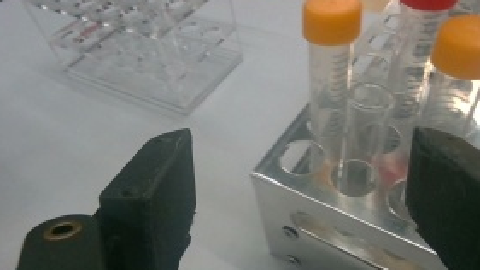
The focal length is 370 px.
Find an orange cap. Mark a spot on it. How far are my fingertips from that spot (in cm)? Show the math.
Where the fingertips would meet: pixel (303, 180), depth: about 11.2 cm
Orange cap: pixel (332, 9), depth: about 12.6 cm
Ahead = object depth - fingertip depth = 12.6 - 11.2 = 1.4 cm
Right of the fingertips: about 1.1 cm
Down from the fingertips: about -5.7 cm
Total distance = sqrt(ahead^2 + right^2 + down^2) = sqrt(1.4^2 + 1.1^2 + (-5.7)^2) = 6.0 cm
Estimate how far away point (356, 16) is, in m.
0.127
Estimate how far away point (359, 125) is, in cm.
16.4
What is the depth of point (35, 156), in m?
0.279
